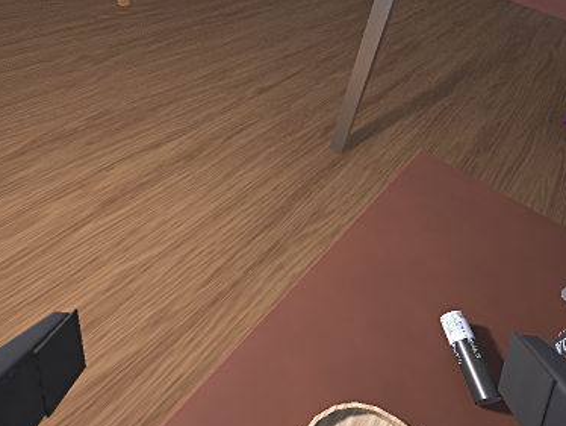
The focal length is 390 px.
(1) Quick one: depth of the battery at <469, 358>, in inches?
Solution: That's 12.6 inches.
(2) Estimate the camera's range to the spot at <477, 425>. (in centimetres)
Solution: Maybe 30.6 centimetres.
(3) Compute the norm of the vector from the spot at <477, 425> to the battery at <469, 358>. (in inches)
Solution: approx 1.8 inches
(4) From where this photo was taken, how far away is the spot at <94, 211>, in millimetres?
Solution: 1201 millimetres, roughly.
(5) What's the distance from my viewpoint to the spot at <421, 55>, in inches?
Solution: It's 94.2 inches away.
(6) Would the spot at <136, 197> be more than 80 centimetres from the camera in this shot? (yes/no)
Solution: Yes
